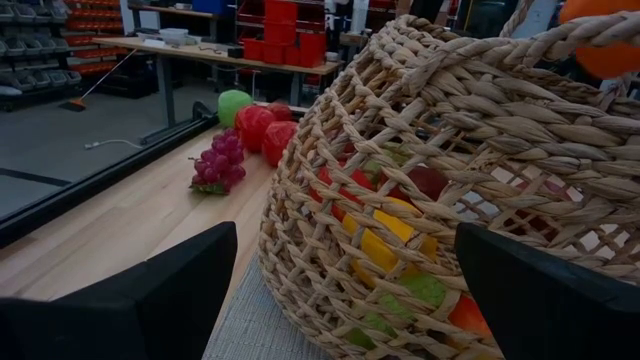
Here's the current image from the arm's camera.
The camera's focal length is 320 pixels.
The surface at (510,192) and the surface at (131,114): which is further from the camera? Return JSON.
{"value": "surface at (131,114)"}
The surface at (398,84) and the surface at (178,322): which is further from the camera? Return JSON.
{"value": "surface at (398,84)"}
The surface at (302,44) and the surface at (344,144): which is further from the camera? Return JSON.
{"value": "surface at (302,44)"}
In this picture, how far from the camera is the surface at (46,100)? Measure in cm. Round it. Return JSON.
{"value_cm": 353}
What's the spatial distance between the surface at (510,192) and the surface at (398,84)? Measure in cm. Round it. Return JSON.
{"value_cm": 7}
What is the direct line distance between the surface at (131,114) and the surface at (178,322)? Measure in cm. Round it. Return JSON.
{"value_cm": 399}
